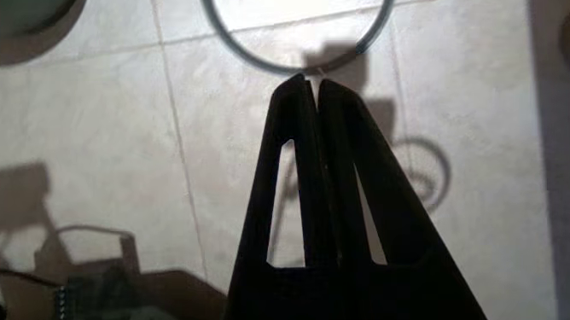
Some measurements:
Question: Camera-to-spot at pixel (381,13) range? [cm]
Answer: 71.0

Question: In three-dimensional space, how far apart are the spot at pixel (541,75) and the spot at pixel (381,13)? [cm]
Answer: 22.7

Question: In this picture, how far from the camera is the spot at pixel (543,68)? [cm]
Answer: 72.0

